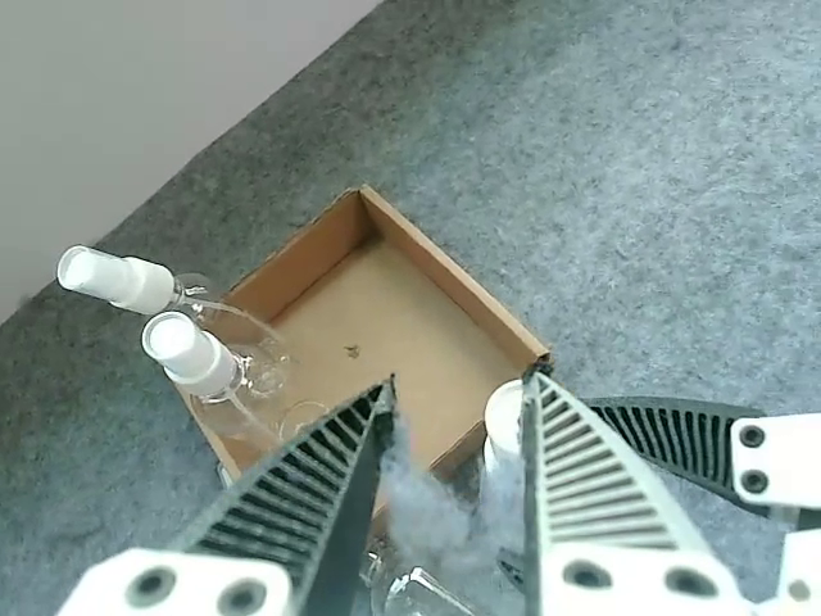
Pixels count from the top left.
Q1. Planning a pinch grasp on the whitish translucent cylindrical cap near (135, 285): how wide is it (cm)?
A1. Around 1.8 cm

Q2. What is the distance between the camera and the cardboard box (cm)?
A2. Around 35.5 cm

